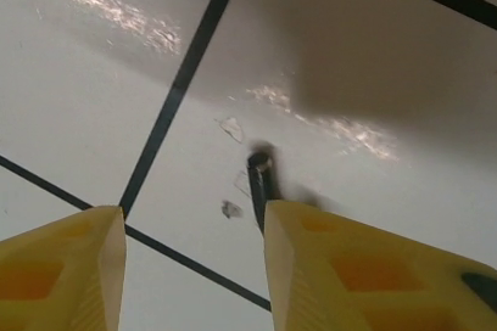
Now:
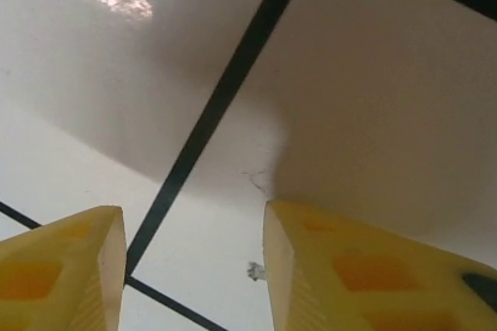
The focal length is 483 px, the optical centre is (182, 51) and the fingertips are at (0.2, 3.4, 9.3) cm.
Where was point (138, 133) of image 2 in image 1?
[128, 90]
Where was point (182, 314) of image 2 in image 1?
[169, 256]
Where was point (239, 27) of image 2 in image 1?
out of view
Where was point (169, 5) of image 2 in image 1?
out of view
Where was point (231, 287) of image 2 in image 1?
[210, 226]
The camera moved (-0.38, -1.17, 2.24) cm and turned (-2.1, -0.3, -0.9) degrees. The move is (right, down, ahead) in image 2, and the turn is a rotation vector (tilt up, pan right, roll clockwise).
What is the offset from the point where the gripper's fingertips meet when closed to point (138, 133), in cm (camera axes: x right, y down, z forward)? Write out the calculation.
Same point in image 1: (128, 90)
Lens distortion: small
With the camera's turn undone = (128, 90) rotated by (2.1, 0.3, 0.9) degrees = (130, 71)
Parallax in y = 71 - 133 = -62 px
Pixels from centre = 71 - 51 = 20 px
Depth = (focal length · move down - pixels from centre · move ahead) / parallax = (483 · (-1.17) - 20 · 2.24) / (-62) = (-565.11 - 44.8) / (-62) = -609.91 / (-62) = 9.8 cm
Right of the camera = (x - centre x) · depth / focal length = (138 - 182) · 9.8 / 483 = -0.9 cm
Down from the camera = (y - centre y) · depth / focal length = (133 - 51) · 9.8 / 483 = 1.7 cm
Offset = (right, down, depth) - fingertips = (-0.9, 1.7, 9.8) - (0.2, 3.4, 9.3) = (-1.1, -1.7, 0.5) cm
Between the fingers? maybe
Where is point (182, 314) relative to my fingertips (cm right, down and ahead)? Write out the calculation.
Same point in image 1: (169, 256)
Lens distortion: small
With the camera's turn undone = (169, 256) rotated by (2.1, 0.3, 0.9) degrees = (169, 235)
Parallax in y = 235 - 314 = -79 px
Pixels from centre = 235 - 51 = 184 px
Depth = (focal length · move down - pixels from centre · move ahead) / parallax = (483 · (-1.17) - 184 · 2.24) / (-79) = (-565.11 - 412.16) / (-79) = -977.27 / (-79) = 12.4 cm
Right of the camera = (x - centre x) · depth / focal length = (182 - 182) · 12.4 / 483 = 0.0 cm
Down from the camera = (y - centre y) · depth / focal length = (314 - 51) · 12.4 / 483 = 6.8 cm
Offset = (right, down, depth) - fingertips = (0.0, 6.8, 12.4) - (0.2, 3.4, 9.3) = (-0.2, 3.4, 3.1) cm
Between the fingers? no
